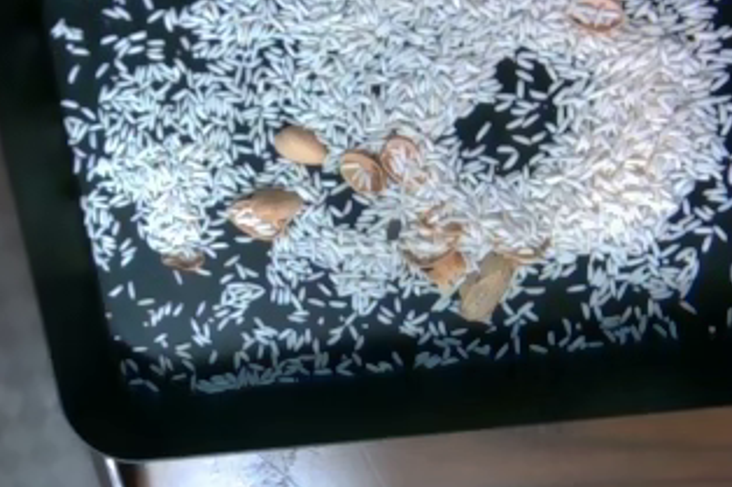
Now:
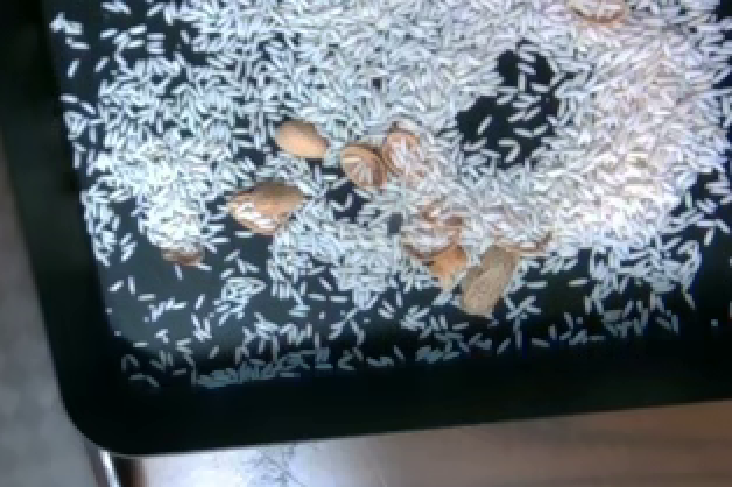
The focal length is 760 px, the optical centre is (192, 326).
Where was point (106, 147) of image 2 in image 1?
[106, 153]
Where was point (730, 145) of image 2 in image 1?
[728, 153]
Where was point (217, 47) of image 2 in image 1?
[217, 54]
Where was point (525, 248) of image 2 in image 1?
[524, 254]
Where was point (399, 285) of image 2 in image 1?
[398, 291]
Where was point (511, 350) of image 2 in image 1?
[510, 356]
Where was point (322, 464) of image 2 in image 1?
[323, 469]
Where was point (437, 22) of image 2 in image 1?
[436, 29]
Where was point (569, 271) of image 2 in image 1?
[568, 277]
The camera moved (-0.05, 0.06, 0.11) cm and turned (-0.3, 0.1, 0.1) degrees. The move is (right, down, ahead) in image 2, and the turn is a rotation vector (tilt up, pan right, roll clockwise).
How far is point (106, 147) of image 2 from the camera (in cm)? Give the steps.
Match in image 1: (106, 153)
Lens distortion: small
With the camera's turn undone = (106, 153) rotated by (0.3, -0.1, -0.1) degrees = (104, 149)
Parallax in x = 104 − 106 = -2 px, too small to triangulate
Depth by eye ≈ 28.1 cm
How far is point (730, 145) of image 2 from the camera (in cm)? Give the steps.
Match in image 1: (728, 153)
Lens distortion: too large to triangulate
Depth by eye ≈ 24.8 cm
